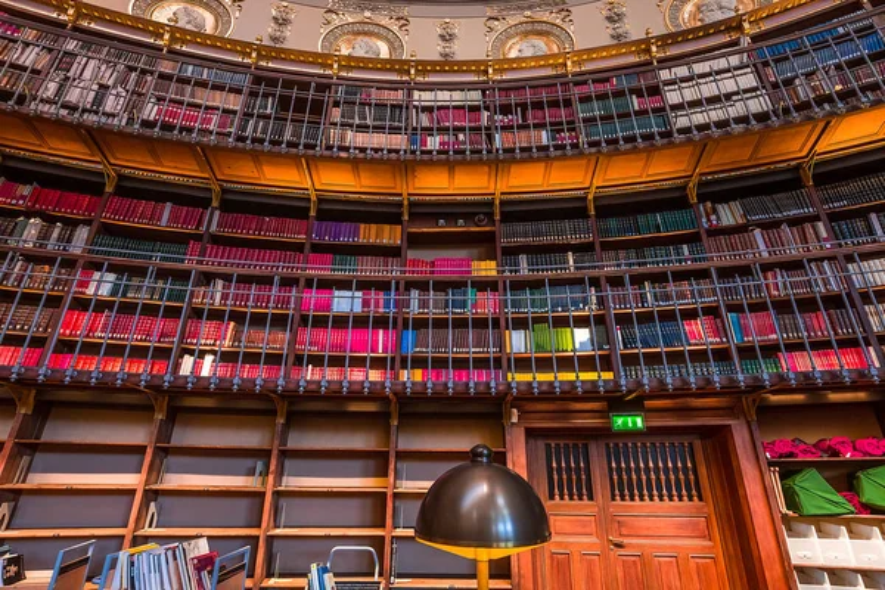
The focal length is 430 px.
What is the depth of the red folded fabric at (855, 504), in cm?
285.0
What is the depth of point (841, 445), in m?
3.010
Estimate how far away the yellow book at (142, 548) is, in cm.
211.3
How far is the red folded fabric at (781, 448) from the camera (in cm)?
307.6
